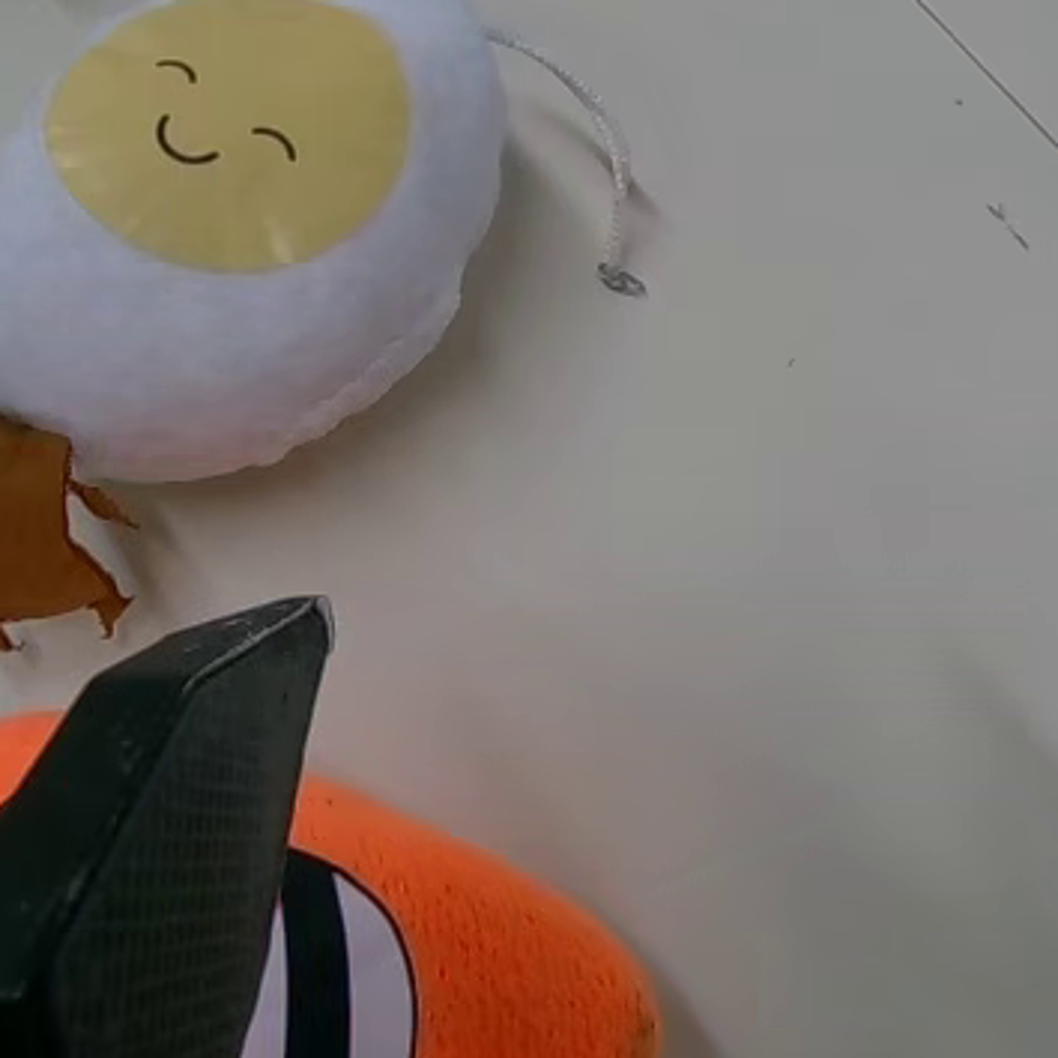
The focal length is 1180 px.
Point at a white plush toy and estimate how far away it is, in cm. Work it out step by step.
Position in the image: (213, 246)
Edge pixels: (71, 67), (307, 438)
Span in pixels = sqrt((307 - 71)^2 + (438 - 67)^2) = 440 px
Physical span ≈ 6.6 cm
Depth = focal length * physical span / span in pixels = 1180 * 6.6 / 440 = 17.7 cm
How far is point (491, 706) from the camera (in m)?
0.189
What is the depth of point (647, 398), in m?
0.217
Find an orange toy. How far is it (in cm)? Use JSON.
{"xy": [494, 1017], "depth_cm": 13.3}
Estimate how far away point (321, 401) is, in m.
0.180
